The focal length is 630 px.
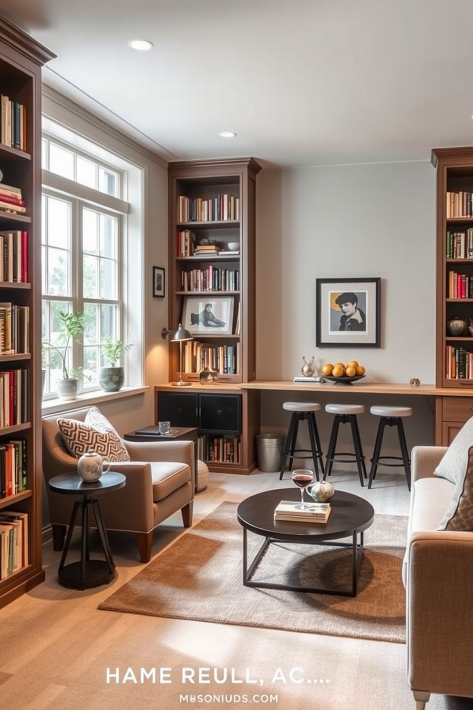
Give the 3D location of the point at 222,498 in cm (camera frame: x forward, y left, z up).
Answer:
(480, 10, -109)

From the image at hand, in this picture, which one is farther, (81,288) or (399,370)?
(399,370)

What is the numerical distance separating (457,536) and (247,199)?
4.17 meters

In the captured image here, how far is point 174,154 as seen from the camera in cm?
551

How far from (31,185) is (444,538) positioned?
2.48 metres

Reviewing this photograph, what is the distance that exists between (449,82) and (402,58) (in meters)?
0.51

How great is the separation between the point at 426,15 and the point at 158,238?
10.3ft

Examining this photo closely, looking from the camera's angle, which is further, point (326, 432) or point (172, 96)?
point (326, 432)

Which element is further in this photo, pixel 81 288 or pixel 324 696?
pixel 81 288

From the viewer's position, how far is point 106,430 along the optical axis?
12.5 feet

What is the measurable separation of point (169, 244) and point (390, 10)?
323 centimetres

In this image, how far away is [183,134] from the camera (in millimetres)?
4914

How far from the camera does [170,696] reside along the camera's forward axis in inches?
87.0

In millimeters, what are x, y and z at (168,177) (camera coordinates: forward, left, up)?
(5805, 625, 1630)

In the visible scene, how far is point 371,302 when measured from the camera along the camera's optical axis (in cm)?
574

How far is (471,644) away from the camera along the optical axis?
1963 mm

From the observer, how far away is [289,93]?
3992 millimetres

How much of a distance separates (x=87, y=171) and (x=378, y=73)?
2.25m

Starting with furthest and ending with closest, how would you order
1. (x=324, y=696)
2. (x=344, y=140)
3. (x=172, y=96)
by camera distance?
(x=344, y=140) > (x=172, y=96) > (x=324, y=696)

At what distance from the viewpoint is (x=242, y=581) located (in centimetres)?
318

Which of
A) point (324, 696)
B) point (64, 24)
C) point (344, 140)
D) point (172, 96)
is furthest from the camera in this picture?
point (344, 140)

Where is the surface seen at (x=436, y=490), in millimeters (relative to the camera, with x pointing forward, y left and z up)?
(3143, -996, -676)

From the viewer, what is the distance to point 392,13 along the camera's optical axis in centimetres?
297
